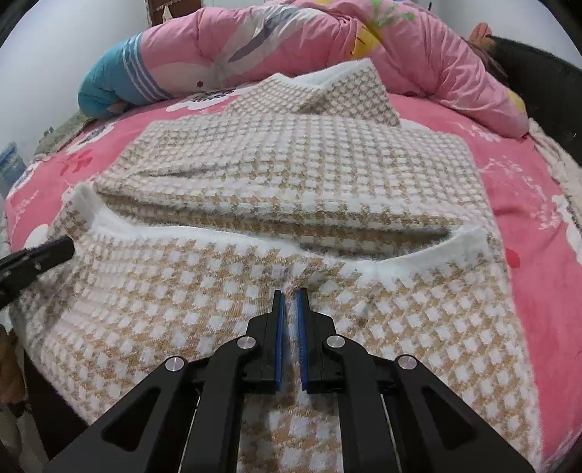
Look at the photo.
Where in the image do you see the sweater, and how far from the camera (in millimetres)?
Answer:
(276, 203), 135 mm
